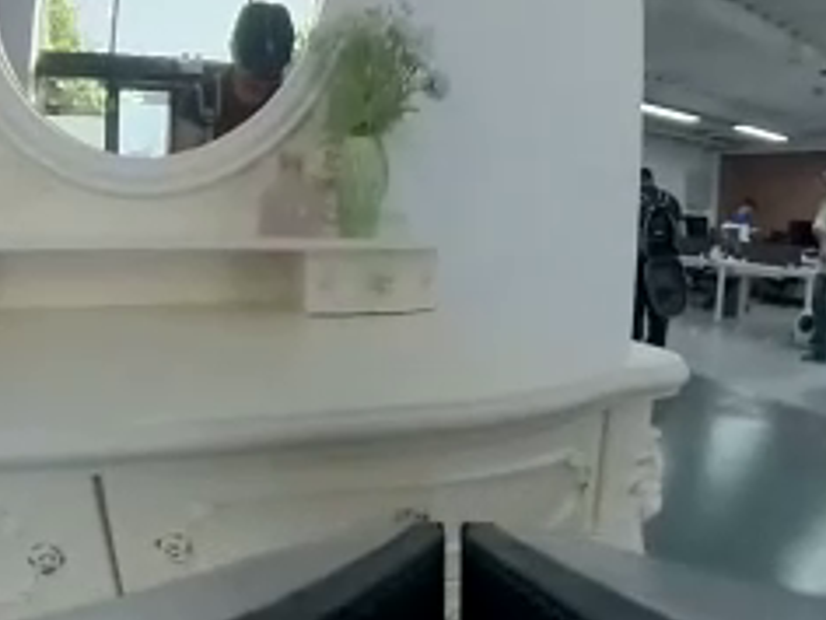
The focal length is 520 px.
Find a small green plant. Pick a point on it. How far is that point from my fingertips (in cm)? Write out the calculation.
Where the fingertips would meet: at (478, 498), depth ≈ 11.0 cm
Small green plant: at (379, 64), depth ≈ 63.7 cm
Ahead = object depth - fingertip depth = 63.7 - 11.0 = 52.7 cm
Right of the fingertips ≈ -8.7 cm
Down from the fingertips ≈ -29.6 cm
Total distance = √(ahead² + right² + down²) = √(52.7² + (-8.7)² + (-29.6)²) = 61.1 cm
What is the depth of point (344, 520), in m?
0.343
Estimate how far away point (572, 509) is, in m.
0.420
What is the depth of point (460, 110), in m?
0.821
